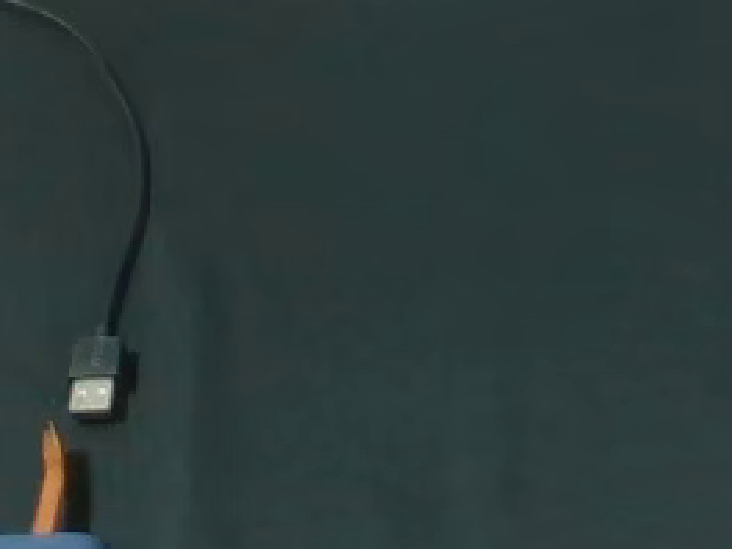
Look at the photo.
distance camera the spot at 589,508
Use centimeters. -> 46.5 cm
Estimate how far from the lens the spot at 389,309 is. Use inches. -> 20.8 in
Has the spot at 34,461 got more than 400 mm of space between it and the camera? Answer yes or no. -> yes
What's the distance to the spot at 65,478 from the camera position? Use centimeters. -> 47.4 cm
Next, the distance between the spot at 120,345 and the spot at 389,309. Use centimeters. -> 8.3 cm
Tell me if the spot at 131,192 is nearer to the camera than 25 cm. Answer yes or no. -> no
